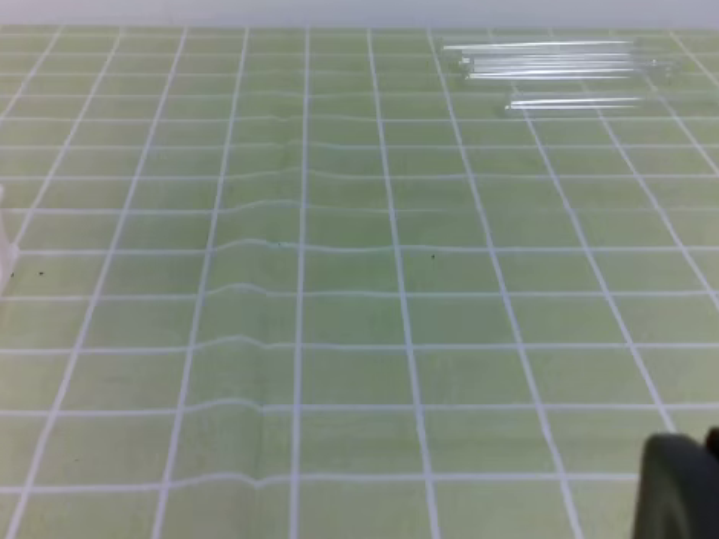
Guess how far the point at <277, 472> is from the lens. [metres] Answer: 0.327 metres
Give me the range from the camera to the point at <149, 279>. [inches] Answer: 16.9 inches
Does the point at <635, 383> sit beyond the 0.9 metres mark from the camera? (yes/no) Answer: no
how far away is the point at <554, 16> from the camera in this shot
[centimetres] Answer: 74.0 centimetres
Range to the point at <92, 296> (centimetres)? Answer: 41.6 centimetres
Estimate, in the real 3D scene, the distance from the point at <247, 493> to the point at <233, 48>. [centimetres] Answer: 44.6 centimetres
